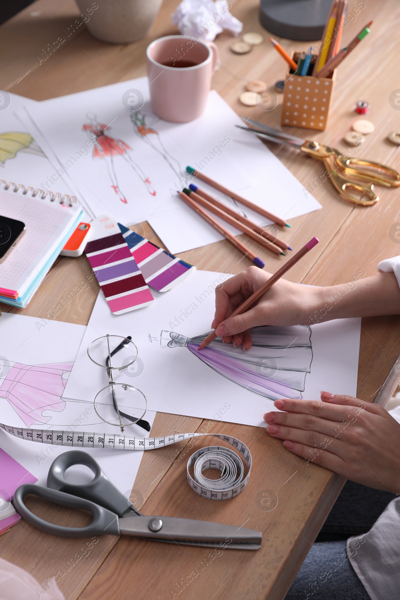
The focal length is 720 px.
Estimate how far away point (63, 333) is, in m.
0.667
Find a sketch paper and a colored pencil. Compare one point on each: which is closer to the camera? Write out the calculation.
Sketch paper: pixel (159, 161), depth: about 81.3 cm
Colored pencil: pixel (264, 287), depth: about 65.1 cm
Compare the depths: 65.1 < 81.3
Answer: colored pencil
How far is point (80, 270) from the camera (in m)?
0.719
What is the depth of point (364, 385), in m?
0.637
